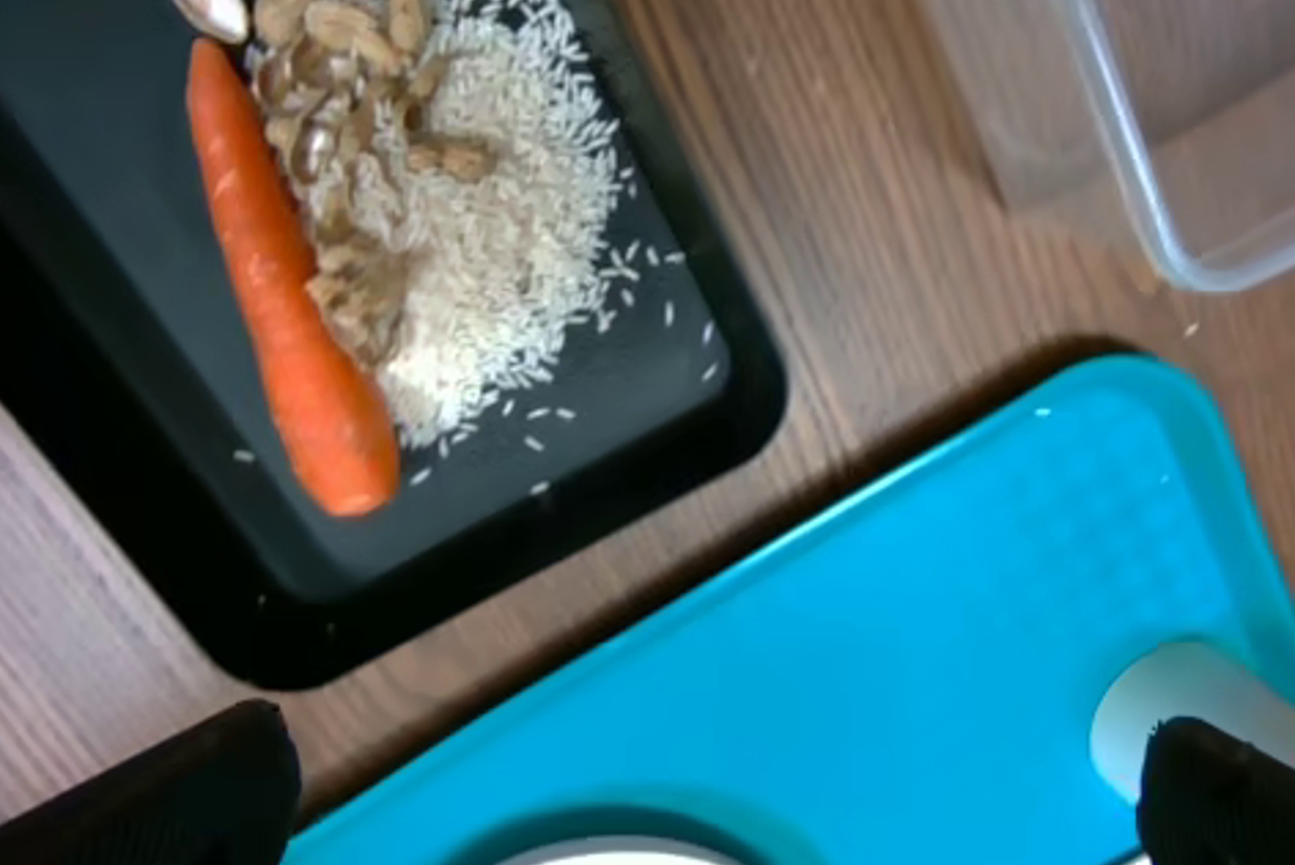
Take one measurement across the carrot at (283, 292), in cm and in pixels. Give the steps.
Physical span ≈ 13.2 cm
Edges: (192, 52), (367, 512)
Span in the image = √((367 - 192)² + (512 - 52)²) = 492 px
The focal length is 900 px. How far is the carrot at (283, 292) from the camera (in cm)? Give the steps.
Depth = focal length × physical span / span in the image = 900 × 13.2 / 492 = 24.1 cm
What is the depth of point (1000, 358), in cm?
31.6
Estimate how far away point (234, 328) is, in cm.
26.7
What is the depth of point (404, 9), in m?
0.240
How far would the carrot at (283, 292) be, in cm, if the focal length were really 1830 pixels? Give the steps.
Depth = focal length × physical span / span in the image = 1830 × 13.2 / 492 = 49.1 cm
